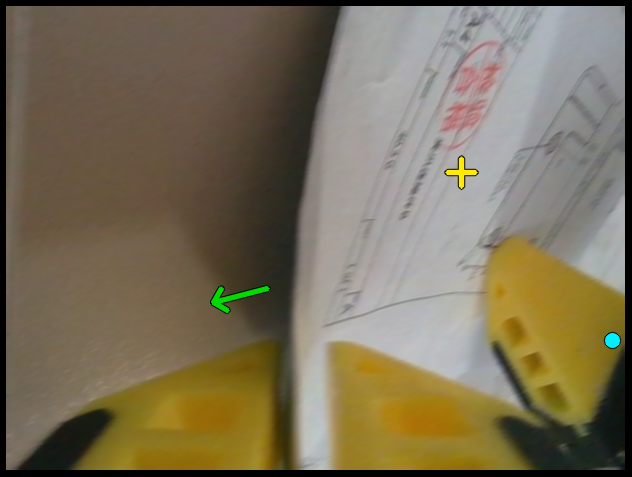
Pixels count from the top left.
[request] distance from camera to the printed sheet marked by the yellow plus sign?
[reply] 0.123 meters
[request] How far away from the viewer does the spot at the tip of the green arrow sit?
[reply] 0.091 meters
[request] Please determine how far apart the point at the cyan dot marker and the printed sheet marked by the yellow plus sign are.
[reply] 0.095 meters
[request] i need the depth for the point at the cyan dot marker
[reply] 0.168 meters
